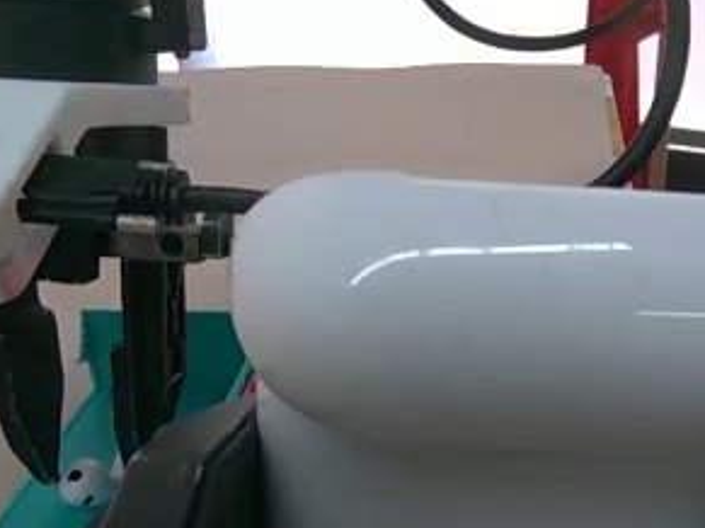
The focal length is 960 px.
- What's the camera's distance to pixel [628, 463]? I need it in inches. Roughly is fine. Number only.
= 3
- Does pixel [497, 466] fall at a range of less than 1.6 inches from the camera?
= Nope.
- What is the depth value of pixel [262, 408]? I need it in inches. Roughly is fine. Number only.
= 4
- quick q: pixel [427, 282] farther from cam than pixel [105, 112]?
= Nope.
- Estimate depth: pixel [110, 66]. I need it in inches. Roughly is fine. Number only.
= 10
- Quick one: depth of pixel [645, 451]? I need it in inches. Roughly is fine. Number only.
= 3
